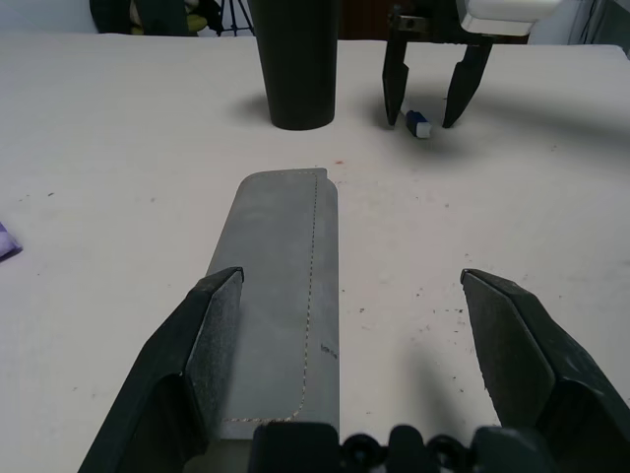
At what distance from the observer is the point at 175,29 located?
1.380 m

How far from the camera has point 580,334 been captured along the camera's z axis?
6.23 inches

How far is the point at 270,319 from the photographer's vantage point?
13.9 centimetres

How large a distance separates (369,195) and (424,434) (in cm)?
15.3

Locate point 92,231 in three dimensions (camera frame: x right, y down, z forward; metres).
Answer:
(-0.141, -0.005, 0.237)

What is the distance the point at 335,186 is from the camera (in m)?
0.241

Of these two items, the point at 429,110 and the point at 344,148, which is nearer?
the point at 344,148

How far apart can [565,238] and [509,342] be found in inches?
5.78

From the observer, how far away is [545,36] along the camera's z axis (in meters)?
1.785

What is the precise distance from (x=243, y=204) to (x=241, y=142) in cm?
14.8

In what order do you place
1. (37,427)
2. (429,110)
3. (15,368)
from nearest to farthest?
(37,427), (15,368), (429,110)

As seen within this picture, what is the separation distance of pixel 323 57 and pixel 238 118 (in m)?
0.107

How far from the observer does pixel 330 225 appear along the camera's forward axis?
0.628 ft

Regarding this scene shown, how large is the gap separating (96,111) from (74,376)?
1.152 ft

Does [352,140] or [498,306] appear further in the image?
[352,140]

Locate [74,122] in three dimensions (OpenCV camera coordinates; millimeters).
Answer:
(-253, -120, 391)

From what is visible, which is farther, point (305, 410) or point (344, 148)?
point (344, 148)

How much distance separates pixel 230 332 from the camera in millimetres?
108

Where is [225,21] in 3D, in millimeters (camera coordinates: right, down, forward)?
(-501, -1166, 2044)

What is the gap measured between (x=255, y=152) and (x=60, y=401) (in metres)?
0.217

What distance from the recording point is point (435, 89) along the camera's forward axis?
406 millimetres

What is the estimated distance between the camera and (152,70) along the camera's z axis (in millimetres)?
536

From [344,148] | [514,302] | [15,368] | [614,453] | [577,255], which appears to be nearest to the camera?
[614,453]
